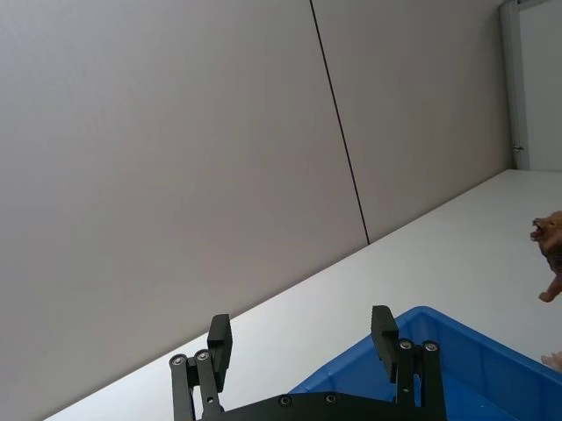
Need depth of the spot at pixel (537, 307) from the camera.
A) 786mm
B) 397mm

B

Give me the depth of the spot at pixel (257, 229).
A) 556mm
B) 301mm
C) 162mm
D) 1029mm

A

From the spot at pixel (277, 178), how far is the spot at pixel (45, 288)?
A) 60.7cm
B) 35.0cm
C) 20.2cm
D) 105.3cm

B

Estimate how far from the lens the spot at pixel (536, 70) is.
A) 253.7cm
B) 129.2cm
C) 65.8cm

C

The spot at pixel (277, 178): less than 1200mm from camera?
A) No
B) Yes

B

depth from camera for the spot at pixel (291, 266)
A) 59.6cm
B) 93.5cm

A

